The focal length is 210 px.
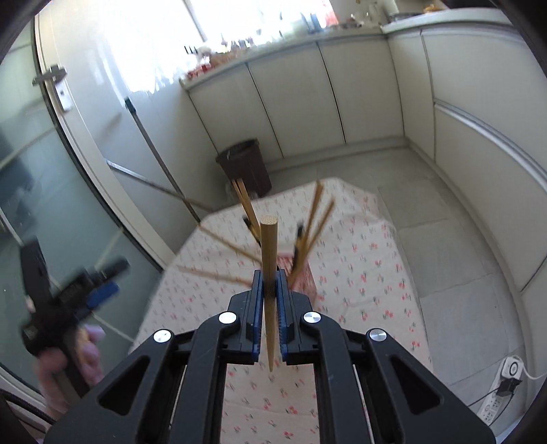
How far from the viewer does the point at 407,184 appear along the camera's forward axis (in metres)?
0.86

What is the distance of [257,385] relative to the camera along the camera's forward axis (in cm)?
27.5

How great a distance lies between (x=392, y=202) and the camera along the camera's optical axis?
824 millimetres

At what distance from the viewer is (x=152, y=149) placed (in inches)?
26.54

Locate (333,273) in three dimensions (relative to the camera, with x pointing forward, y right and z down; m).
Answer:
(0.395, 0.124, 0.093)

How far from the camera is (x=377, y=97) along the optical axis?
0.93m

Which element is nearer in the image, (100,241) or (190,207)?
(100,241)

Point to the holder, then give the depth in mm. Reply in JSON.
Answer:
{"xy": [304, 278], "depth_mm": 320}

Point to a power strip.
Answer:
[509,372]

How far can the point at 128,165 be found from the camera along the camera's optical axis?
63.7 centimetres

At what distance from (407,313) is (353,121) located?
113.3 cm

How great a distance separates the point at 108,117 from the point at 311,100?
1015mm

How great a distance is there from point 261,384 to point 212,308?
0.21m

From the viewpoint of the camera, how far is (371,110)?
998 millimetres

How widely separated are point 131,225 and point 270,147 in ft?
3.20

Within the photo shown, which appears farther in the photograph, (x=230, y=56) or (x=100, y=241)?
(x=230, y=56)

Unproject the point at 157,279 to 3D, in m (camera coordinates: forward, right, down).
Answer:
(0.608, -0.370, 0.176)

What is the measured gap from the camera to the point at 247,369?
304 millimetres
